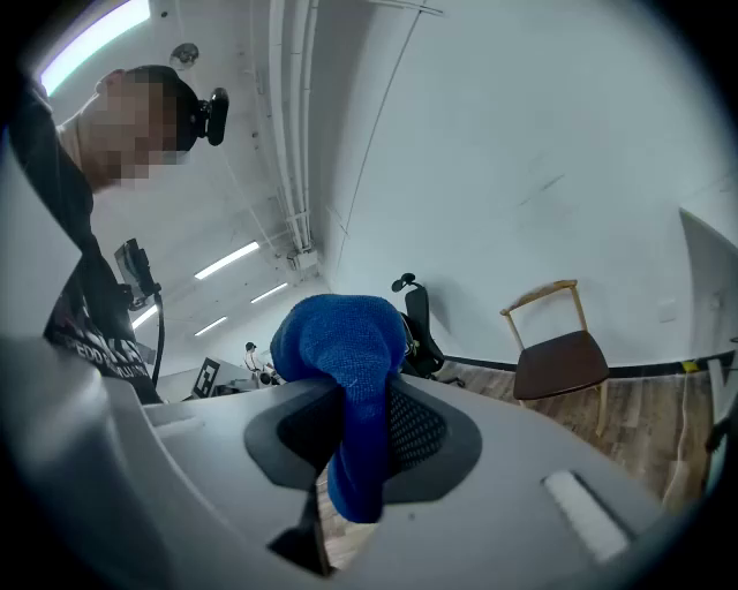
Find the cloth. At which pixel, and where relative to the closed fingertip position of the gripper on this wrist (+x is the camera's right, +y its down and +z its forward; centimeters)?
(346, 379), offset (-0.6, -0.4, -1.8)

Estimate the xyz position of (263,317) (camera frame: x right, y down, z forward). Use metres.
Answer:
(-3.629, 0.937, 5.408)

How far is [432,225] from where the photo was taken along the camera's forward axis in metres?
1.19

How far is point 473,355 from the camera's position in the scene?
4.729 ft

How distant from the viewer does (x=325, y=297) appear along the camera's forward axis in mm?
108

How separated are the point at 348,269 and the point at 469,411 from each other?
332.3cm

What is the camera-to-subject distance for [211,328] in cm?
489.1

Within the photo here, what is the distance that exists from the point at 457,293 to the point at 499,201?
0.76 meters

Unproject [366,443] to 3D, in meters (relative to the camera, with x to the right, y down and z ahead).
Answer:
(-0.002, 0.089, 0.083)

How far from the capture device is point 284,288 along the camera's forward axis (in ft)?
19.16

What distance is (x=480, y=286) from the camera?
1.08 m

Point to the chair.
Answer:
(559, 350)

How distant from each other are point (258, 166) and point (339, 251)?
79.97 inches

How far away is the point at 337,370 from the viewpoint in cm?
9.1

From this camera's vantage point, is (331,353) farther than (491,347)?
No

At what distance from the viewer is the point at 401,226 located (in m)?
1.49

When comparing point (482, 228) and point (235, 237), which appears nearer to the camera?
point (482, 228)

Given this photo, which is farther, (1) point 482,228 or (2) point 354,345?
(1) point 482,228

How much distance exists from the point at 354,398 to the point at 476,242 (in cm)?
115.2
